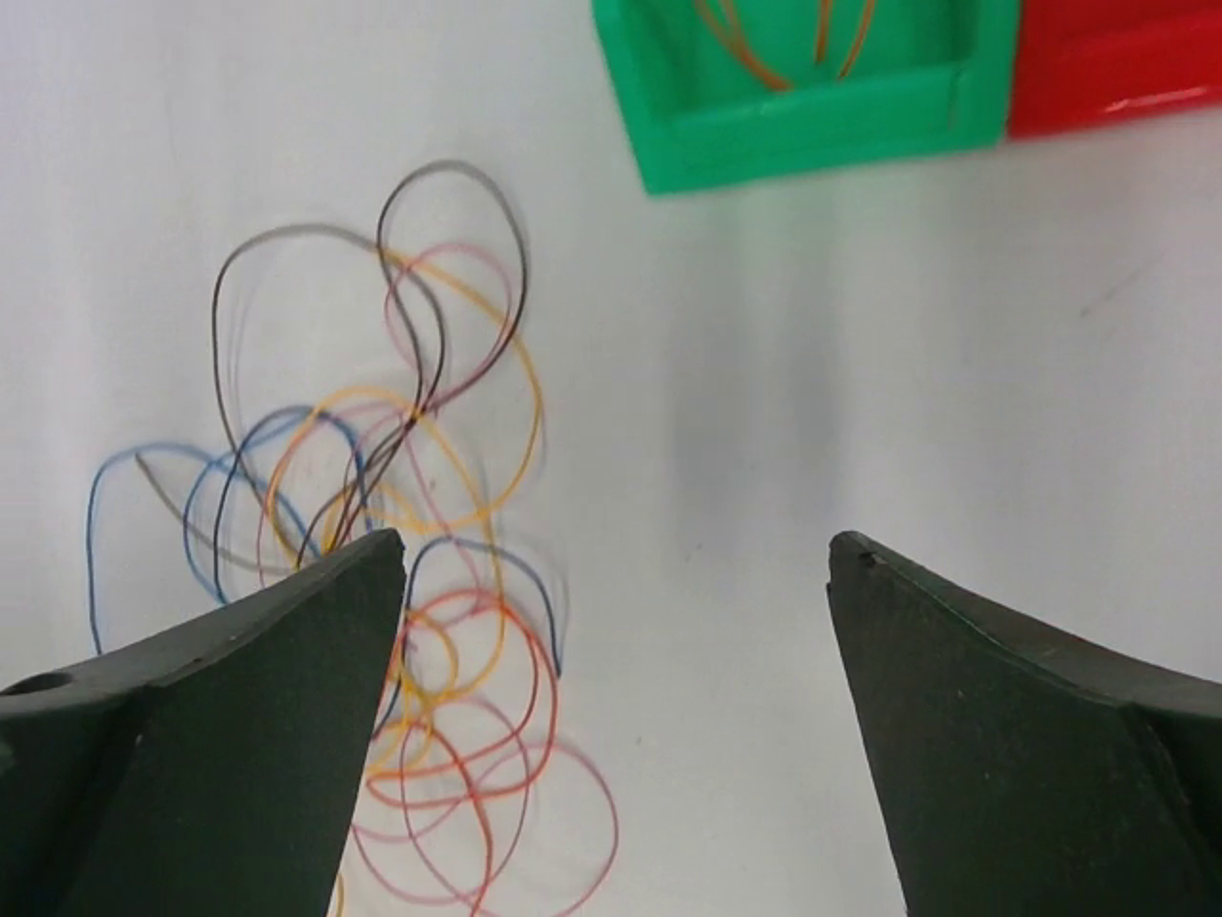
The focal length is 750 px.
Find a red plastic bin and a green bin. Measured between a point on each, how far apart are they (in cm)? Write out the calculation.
Red plastic bin: at (1100, 62), depth ≈ 21.6 cm
Green bin: at (927, 86), depth ≈ 23.0 cm
Gap across the image ≈ 4.6 cm
Depth gap = 23.0 - 21.6 = 1.4 cm
Distance = √(gap across the image² + depth gap²) = √(4.6² + 1.4²) = 4.8 cm
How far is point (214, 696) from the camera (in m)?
0.081
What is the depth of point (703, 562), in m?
0.304
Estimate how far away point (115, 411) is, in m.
0.404
